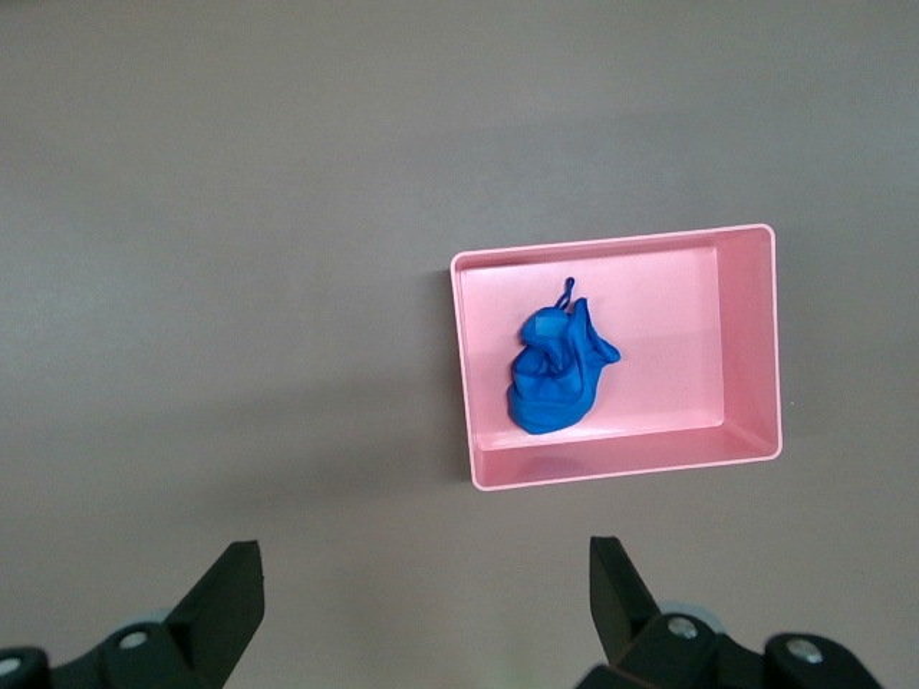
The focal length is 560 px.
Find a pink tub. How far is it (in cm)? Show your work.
Position in the image: (684, 300)
Edges: (462, 372), (775, 341)
Size in pixels = √((775 - 462)² + (372 - 341)²) = 315 px
Actual size ≈ 33.2 cm
Depth = focal length · actual size / size in pixels = 560 · 33.2 / 315 = 59.0 cm
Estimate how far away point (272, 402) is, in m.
0.646
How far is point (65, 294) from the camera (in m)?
0.627
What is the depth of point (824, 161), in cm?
62.3
